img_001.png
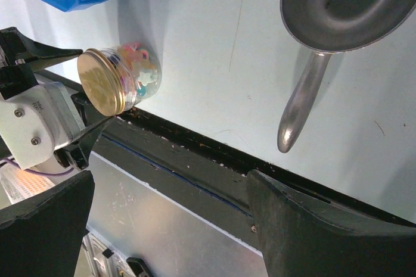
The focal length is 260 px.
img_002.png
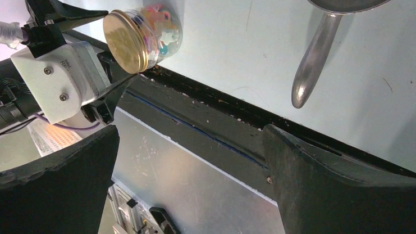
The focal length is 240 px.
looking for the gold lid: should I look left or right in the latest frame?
Left
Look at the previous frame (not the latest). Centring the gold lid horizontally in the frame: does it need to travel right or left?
Right
